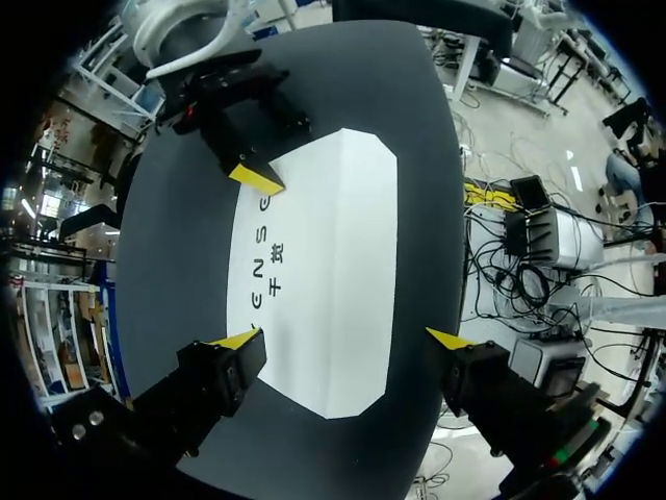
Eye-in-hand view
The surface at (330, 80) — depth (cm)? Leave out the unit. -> 26.0
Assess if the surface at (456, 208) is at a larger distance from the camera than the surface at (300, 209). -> yep
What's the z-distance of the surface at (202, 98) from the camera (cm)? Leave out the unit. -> 10.4
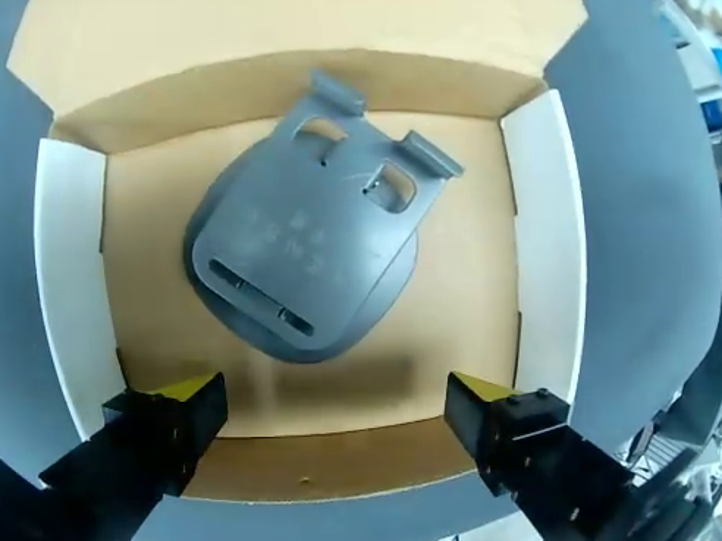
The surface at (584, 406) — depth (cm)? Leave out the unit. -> 15.5
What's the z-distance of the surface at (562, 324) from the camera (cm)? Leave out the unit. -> 11.6
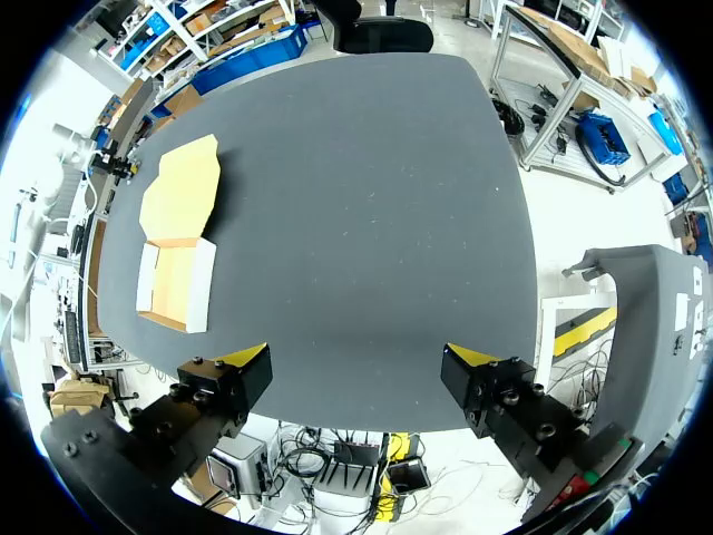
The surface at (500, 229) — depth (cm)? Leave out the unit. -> 26.0
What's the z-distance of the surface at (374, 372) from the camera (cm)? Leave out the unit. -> 25.9
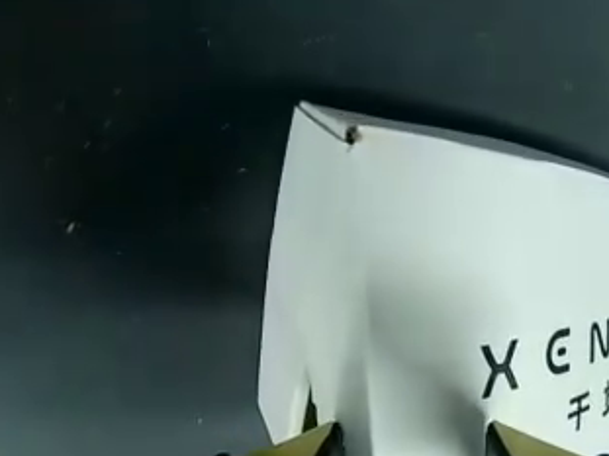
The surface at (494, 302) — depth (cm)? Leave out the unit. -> 10.7
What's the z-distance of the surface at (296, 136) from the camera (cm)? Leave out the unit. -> 12.8
